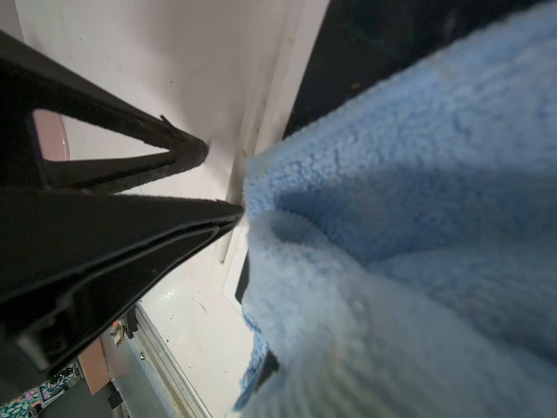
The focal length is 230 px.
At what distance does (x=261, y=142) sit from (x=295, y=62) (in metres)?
0.030

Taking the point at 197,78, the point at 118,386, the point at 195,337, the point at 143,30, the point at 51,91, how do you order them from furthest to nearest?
the point at 118,386 → the point at 195,337 → the point at 143,30 → the point at 197,78 → the point at 51,91

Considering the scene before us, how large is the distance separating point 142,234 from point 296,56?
6.5 centimetres

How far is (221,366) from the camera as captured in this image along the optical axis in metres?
0.174

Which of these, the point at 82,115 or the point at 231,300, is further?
the point at 231,300

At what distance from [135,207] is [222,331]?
0.389 ft

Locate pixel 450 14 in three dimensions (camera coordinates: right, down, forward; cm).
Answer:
(3.6, -3.8, 4.6)

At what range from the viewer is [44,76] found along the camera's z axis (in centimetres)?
7.4

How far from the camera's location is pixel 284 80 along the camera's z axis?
7.8 centimetres

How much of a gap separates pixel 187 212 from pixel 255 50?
5.7 cm

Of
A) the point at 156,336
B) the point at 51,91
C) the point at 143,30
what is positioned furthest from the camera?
the point at 156,336

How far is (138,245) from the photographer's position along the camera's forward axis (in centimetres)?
6.3

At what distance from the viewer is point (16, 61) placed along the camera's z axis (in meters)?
0.069

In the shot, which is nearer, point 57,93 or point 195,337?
point 57,93

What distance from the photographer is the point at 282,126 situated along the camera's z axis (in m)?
0.083

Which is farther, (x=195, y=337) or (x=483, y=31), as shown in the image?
(x=195, y=337)

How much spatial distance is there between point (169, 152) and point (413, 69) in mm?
103

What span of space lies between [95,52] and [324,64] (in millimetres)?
199

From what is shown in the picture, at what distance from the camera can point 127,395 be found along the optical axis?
56.9 centimetres

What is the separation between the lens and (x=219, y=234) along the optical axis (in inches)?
4.07

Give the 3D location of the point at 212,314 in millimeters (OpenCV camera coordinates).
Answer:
(-43, 66, 162)

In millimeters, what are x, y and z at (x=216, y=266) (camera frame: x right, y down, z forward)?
(-37, 32, 144)

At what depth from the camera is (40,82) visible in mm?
74
